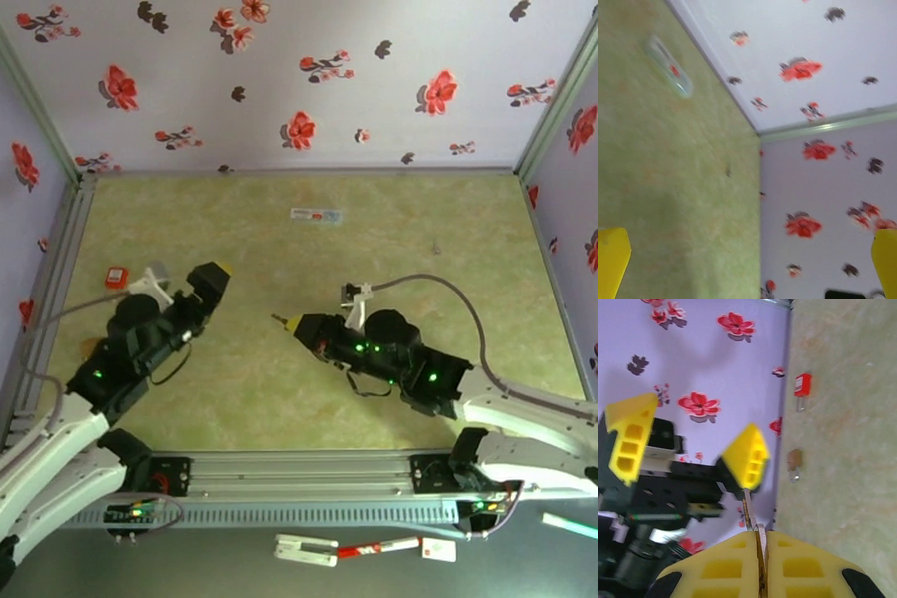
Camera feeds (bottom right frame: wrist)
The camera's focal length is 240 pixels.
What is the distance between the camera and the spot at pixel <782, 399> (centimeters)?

Looks like 77.2 centimeters.

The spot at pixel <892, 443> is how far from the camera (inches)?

It's about 12.2 inches away.

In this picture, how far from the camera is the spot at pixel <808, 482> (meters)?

It's roughly 0.500 meters from the lens.

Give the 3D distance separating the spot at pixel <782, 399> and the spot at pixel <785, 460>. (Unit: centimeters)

24.3 centimeters

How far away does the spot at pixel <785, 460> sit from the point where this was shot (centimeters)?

61.5 centimeters.

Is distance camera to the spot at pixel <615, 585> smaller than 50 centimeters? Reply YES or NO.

YES

